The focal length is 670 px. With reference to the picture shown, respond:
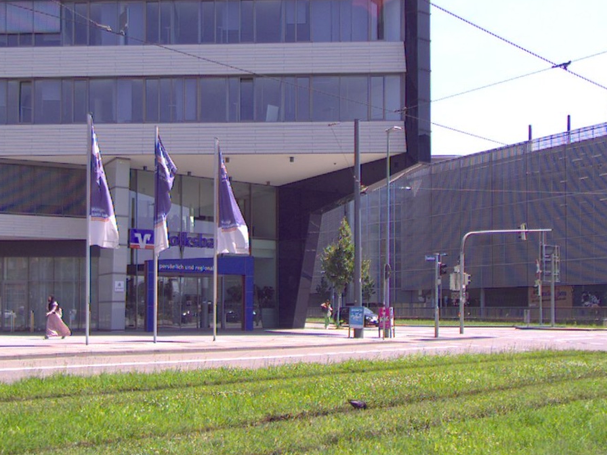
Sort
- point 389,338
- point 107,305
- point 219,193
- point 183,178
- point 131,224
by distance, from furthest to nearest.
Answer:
point 183,178
point 131,224
point 107,305
point 389,338
point 219,193

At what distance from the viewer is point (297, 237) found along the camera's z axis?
3862 centimetres

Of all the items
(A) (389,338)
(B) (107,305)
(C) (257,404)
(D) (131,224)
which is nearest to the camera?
(C) (257,404)

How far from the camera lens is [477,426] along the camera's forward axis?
23.4 ft

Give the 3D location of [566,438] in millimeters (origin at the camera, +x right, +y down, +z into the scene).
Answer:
(2585, 2031, 6894)

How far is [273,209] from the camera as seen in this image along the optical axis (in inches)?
1591

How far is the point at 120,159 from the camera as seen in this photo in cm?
3236

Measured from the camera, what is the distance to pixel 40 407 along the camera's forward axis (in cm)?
760

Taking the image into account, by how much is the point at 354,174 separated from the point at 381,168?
510 centimetres

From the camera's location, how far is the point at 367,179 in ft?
114

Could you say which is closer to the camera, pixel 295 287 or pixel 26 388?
pixel 26 388

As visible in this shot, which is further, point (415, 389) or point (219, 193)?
point (219, 193)

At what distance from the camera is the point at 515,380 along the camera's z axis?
12.1 m

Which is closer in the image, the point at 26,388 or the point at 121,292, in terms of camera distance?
the point at 26,388

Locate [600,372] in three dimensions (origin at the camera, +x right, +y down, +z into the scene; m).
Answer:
(5.76, 2.77, 13.79)

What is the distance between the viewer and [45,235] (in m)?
33.4

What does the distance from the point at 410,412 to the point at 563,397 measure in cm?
215

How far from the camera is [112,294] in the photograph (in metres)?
31.9

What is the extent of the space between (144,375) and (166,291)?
29507 millimetres

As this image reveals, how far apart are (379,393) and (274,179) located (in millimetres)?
30591

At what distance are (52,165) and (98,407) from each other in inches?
1092

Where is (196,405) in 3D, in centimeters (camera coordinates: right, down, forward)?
(-134, 215, 813)

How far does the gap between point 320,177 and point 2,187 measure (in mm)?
16797
